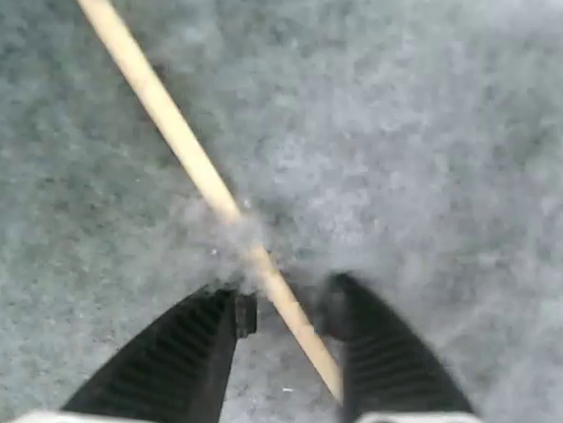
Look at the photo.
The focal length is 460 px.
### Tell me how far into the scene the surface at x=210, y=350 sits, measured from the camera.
I'd say 0.101 m.

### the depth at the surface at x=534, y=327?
Around 0.126 m.

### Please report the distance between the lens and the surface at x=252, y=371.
The depth is 0.135 m.

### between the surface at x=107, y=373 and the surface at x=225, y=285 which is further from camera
The surface at x=225, y=285 lies farther out.

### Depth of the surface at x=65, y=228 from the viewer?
That's 0.117 m.

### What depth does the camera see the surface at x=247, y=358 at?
It's 0.133 m away.

